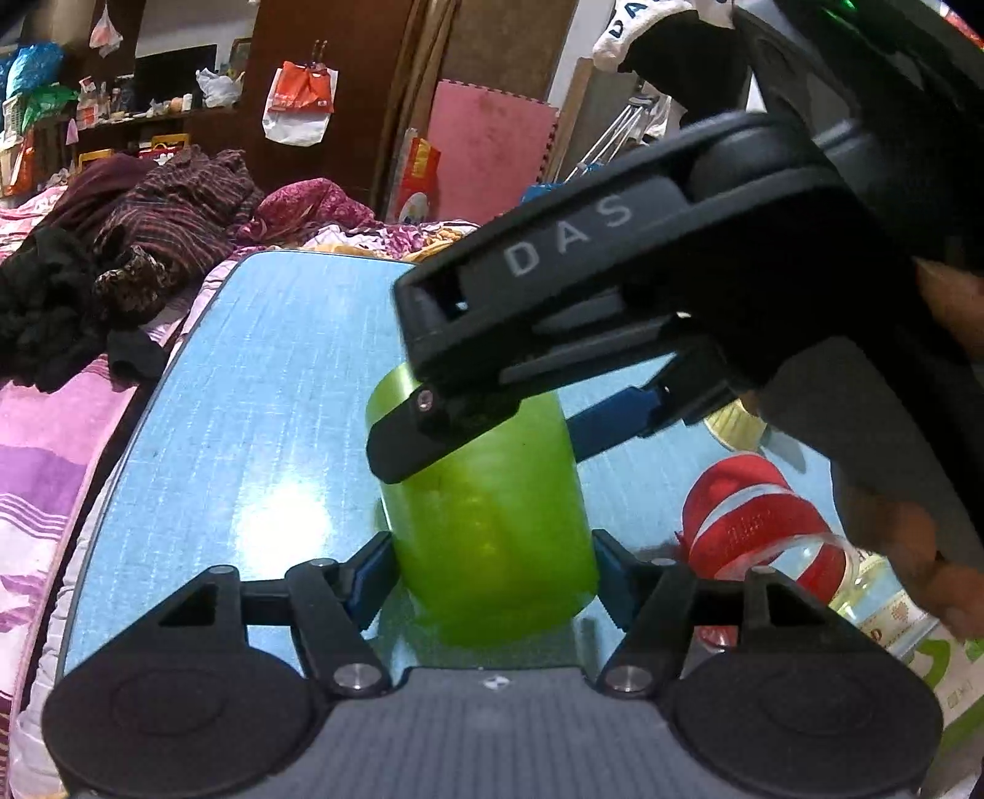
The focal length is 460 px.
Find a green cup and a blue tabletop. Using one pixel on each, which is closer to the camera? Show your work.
Green cup: pixel (492, 523), depth ≈ 11.7 cm
Blue tabletop: pixel (257, 429), depth ≈ 18.8 cm
Compare the depths: 11.7 < 18.8
Answer: green cup
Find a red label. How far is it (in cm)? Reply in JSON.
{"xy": [756, 523], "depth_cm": 14.6}
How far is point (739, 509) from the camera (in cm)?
15.5
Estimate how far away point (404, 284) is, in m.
0.073
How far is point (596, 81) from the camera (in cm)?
199.8
